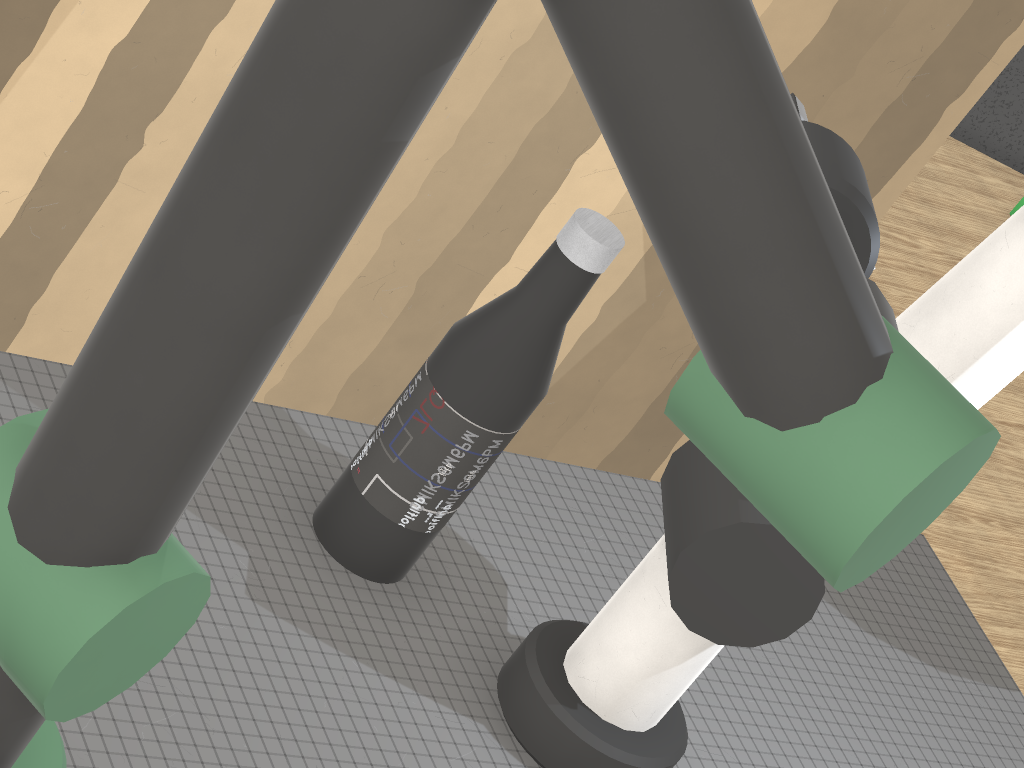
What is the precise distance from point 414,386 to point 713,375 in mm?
451

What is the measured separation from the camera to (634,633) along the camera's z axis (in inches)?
60.79

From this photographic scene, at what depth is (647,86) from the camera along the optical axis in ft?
3.392

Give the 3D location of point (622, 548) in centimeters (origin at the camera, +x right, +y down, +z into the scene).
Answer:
(6.5, 9.6, 177.7)

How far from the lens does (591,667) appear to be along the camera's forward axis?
1562mm

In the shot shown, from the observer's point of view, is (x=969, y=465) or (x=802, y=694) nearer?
(x=969, y=465)

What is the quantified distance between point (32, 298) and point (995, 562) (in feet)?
6.187

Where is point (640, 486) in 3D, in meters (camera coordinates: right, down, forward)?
(0.078, 0.062, 1.843)

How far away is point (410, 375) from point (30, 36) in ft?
1.414

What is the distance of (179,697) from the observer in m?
1.440

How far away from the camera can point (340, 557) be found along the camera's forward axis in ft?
5.241

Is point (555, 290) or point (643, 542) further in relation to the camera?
point (643, 542)

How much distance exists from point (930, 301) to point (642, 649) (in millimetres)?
237

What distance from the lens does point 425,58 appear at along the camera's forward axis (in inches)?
40.96

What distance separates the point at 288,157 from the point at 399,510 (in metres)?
0.532

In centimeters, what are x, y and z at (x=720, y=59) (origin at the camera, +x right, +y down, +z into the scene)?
(7.1, -11.0, 103.4)

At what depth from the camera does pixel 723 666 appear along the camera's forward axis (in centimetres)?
174.3

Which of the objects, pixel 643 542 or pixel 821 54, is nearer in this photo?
pixel 643 542

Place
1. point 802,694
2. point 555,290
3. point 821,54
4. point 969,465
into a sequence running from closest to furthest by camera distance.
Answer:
point 969,465, point 555,290, point 802,694, point 821,54

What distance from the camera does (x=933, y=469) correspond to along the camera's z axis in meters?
1.106

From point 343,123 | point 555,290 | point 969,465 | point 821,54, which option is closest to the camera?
point 343,123

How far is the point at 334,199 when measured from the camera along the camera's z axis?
1.079 metres

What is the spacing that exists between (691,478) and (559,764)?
6.46 inches
